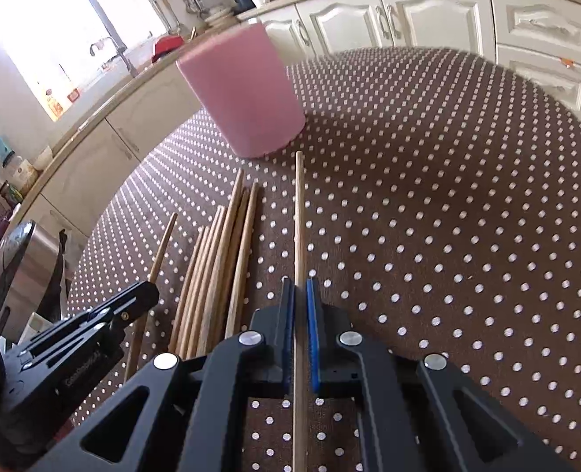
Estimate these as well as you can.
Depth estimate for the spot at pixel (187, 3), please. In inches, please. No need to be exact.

49 inches

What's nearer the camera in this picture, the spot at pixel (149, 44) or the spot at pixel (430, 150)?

the spot at pixel (430, 150)

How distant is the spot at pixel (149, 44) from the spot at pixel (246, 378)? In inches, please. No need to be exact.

78 inches

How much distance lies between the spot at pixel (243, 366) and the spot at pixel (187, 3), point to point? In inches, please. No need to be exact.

84 inches

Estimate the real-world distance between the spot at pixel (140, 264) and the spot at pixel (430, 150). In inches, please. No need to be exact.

10 inches

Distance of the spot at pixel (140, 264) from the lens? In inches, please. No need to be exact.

9 inches

